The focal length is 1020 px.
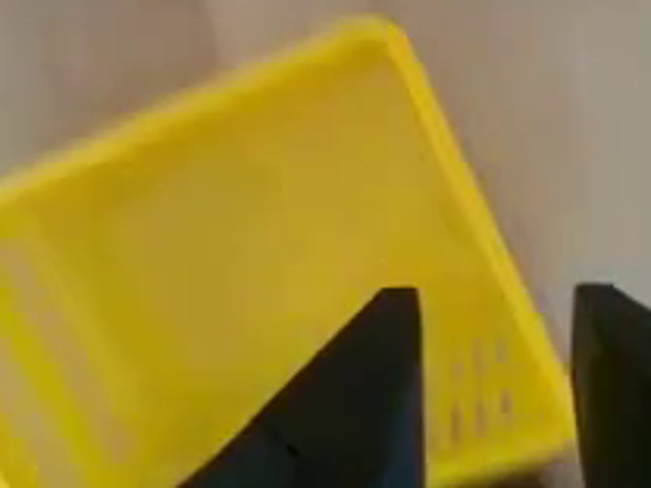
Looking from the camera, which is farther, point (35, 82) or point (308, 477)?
point (35, 82)

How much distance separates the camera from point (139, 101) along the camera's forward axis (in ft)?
0.959

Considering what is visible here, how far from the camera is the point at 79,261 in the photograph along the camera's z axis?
1.018ft

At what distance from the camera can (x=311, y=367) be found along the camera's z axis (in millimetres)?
85

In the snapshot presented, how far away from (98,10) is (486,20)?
109 mm

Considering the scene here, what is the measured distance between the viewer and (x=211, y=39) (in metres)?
0.282

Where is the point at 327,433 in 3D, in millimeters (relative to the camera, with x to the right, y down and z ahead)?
(0, 13, 72)

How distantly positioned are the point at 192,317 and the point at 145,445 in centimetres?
4.6

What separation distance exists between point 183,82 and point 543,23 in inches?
4.03

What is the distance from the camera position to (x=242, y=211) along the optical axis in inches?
11.65

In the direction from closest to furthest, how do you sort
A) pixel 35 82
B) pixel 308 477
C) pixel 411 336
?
pixel 308 477
pixel 411 336
pixel 35 82

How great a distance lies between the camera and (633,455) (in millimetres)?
84

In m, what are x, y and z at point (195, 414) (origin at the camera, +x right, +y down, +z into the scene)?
(-0.040, 0.052, 0.320)

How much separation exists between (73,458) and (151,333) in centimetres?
4.2

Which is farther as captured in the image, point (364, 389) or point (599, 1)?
point (599, 1)

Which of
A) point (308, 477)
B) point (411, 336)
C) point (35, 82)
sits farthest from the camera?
point (35, 82)

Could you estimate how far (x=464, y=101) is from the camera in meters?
0.273

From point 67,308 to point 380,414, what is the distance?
25.4 cm

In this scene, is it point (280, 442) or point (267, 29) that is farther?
point (267, 29)

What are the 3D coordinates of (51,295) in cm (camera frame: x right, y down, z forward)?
(-8.3, 1.5, 31.5)

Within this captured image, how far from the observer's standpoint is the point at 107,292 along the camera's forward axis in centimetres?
31.2

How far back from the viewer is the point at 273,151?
0.288 meters

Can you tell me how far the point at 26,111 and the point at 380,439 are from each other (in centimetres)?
25.2
